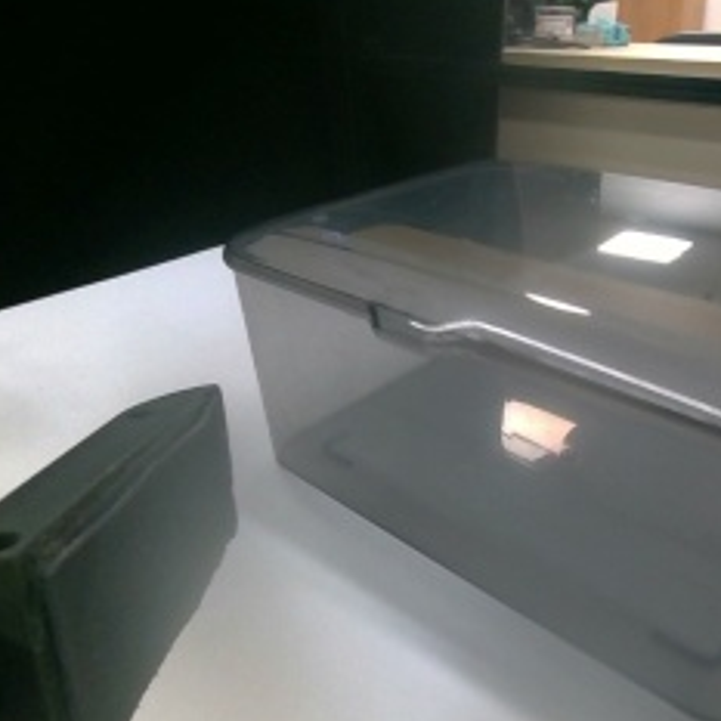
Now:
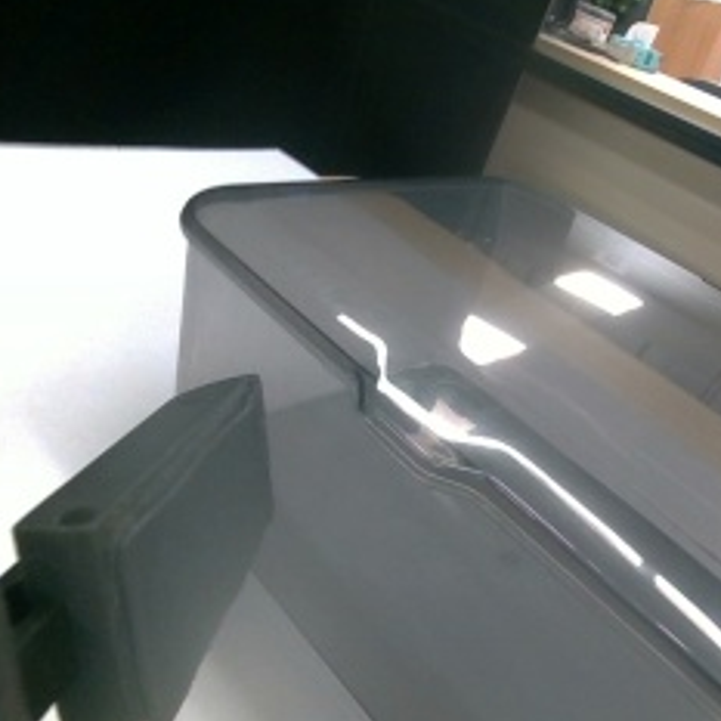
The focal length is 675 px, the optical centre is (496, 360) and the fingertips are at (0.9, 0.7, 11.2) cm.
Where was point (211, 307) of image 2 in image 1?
[268, 325]
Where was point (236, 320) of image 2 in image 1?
[289, 325]
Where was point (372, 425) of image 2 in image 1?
[386, 336]
